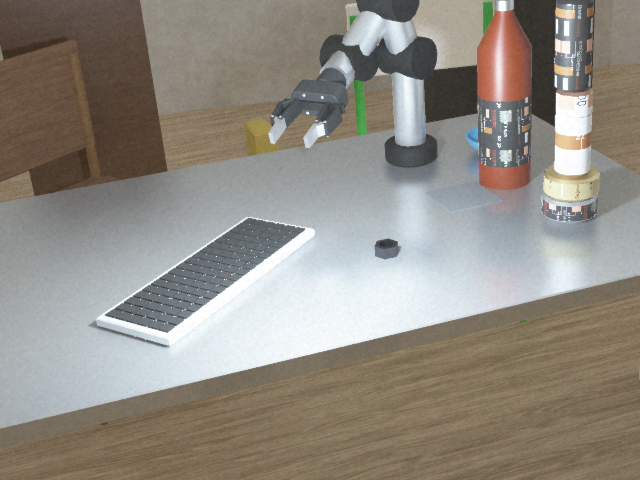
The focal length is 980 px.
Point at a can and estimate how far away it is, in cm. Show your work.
Pixel: (573, 45)
Edges: (555, 45), (591, 46)
Apparent span = √((591 − 555)² + (46 − 45)²) = 36 px
True span ≈ 5.1 cm
Distance = focal length × true span ÷ apparent span = 980 × 5.1 ÷ 36 = 138.8 cm
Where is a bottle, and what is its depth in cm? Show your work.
Pixel: (504, 102)
Edges: (478, 94), (531, 94)
Apparent span = 531 − 478 = 53 px
True span ≈ 8.5 cm
Distance = focal length × true span ÷ apparent span = 980 × 8.5 ÷ 53 = 157.2 cm
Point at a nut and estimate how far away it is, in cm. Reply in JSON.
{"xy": [386, 248], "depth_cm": 144.7}
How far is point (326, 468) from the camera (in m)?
2.248
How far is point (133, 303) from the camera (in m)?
1.360
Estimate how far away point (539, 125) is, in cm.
191.7
